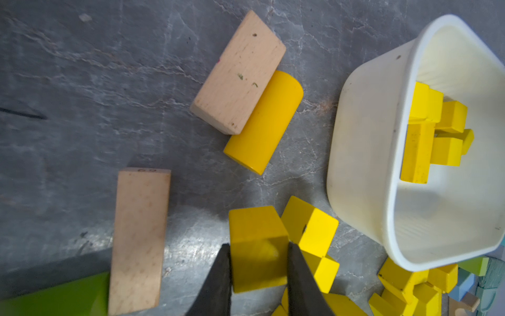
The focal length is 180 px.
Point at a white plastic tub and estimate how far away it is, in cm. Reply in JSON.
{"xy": [437, 223], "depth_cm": 21.7}
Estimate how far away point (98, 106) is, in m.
0.097
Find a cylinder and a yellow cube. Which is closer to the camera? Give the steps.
Cylinder: at (251, 146), depth ~ 10.8 cm
Yellow cube: at (258, 234), depth ~ 8.5 cm
Depths: 8.5 < 10.8
Closer to the camera: yellow cube
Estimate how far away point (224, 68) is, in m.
0.094
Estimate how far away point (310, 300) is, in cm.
6.0
